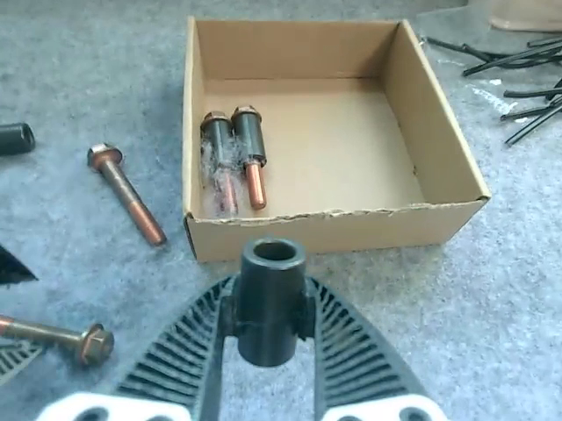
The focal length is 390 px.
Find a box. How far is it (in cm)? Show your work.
Pixel: (334, 223)
Endpoints: (182, 139), (464, 139)
Span in pixels = 464 - 182 = 282 px
Actual span ~ 15.4 cm
Depth = focal length * actual span / span in pixels = 390 * 15.4 / 282 = 21.3 cm
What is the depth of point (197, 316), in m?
0.10
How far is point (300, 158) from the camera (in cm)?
26.7
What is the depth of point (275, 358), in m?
0.12
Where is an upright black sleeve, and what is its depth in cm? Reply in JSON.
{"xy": [273, 263], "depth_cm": 10.9}
